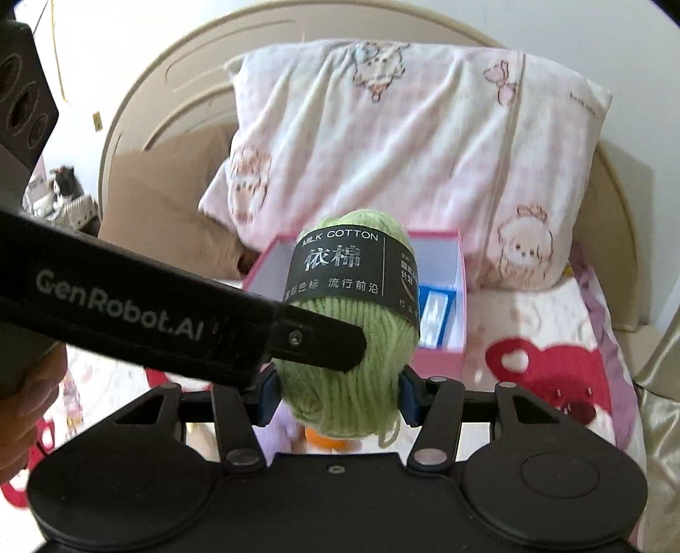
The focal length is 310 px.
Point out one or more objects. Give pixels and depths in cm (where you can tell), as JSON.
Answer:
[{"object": "orange sponge", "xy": [324, 440]}, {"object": "pink box", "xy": [460, 272], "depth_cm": 38.4}, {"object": "pink patterned pillow", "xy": [404, 141], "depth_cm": 42.3}, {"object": "beige headboard", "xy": [170, 81], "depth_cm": 59.7}]

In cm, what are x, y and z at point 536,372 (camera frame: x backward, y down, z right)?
(-33.8, 10.0, 25.7)

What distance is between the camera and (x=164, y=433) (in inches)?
2.37

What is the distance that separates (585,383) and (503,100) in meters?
0.401

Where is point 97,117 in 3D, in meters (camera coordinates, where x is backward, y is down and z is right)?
(-0.840, -0.707, -0.953)

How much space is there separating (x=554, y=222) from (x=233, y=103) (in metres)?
0.684

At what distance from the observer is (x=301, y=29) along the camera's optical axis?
0.446 m

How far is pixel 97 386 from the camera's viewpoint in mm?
451

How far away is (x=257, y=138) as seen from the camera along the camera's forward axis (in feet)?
1.589

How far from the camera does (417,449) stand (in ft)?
0.196

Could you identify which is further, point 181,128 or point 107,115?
point 107,115

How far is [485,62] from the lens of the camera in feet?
1.082

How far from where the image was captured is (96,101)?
786mm

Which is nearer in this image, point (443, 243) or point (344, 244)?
point (344, 244)

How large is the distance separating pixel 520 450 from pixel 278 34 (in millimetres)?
702

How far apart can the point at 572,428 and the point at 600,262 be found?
694mm

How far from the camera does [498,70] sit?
326 mm

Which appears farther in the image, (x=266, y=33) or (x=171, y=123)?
(x=171, y=123)
